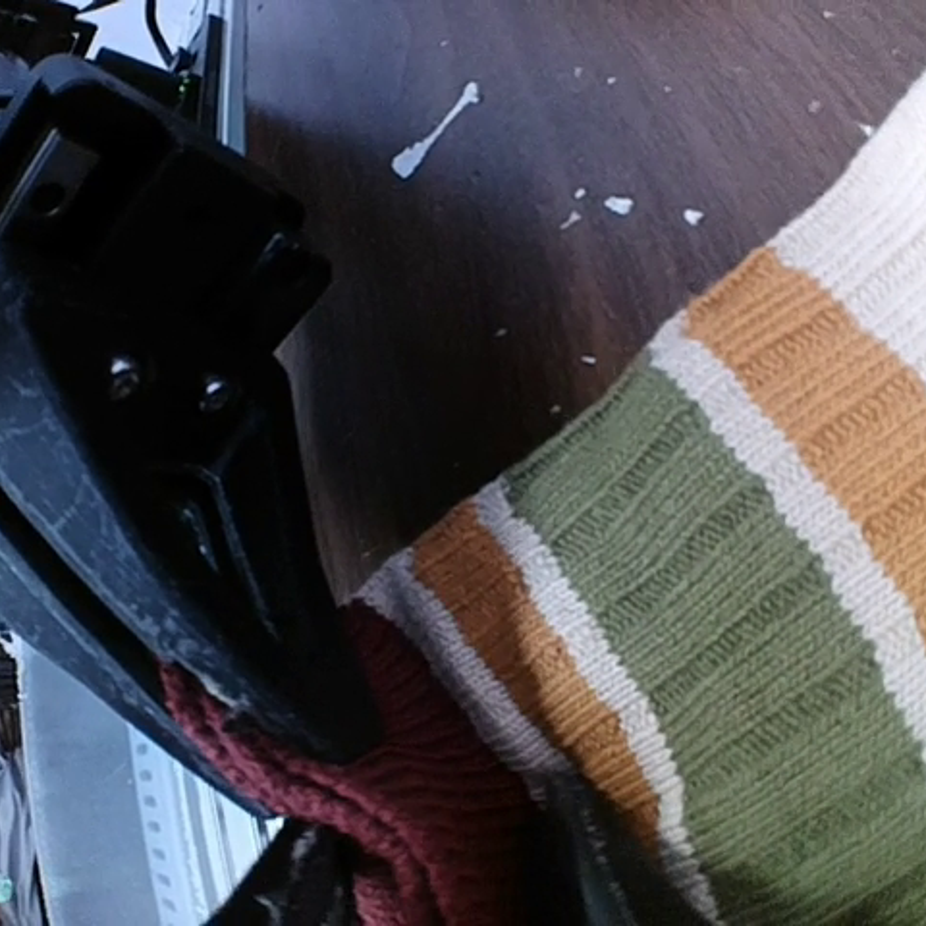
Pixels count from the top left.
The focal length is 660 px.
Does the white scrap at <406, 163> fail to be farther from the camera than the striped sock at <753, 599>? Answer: no
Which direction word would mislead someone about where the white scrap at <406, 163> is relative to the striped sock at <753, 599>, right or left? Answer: right
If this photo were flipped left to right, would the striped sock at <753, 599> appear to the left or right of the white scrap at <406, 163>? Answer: left
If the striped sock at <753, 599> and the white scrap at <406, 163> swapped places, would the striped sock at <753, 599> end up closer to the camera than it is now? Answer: no
